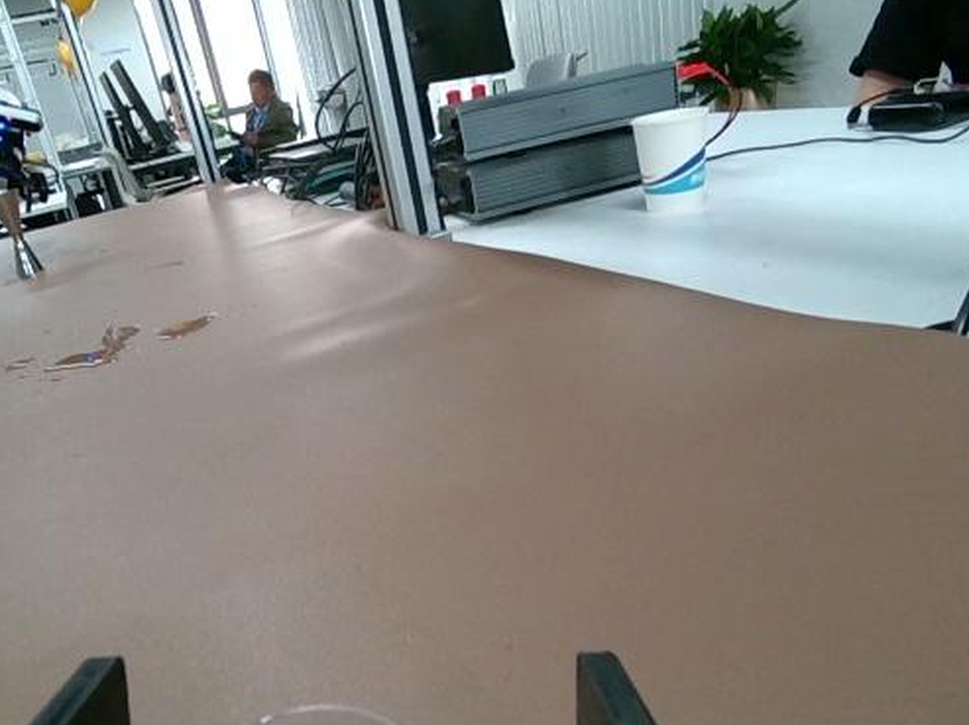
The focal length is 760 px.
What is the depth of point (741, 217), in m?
0.640
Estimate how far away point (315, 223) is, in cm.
97.6
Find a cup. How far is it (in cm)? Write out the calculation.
Position in the image: (669, 136)
Endpoints: (670, 111), (670, 211)
Span in pixels = 211 - 111 = 100 px
Real span: about 8.8 cm
Depth = focal length * real span / span in pixels = 760 * 8.8 / 100 = 66.9 cm
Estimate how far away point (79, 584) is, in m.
0.301
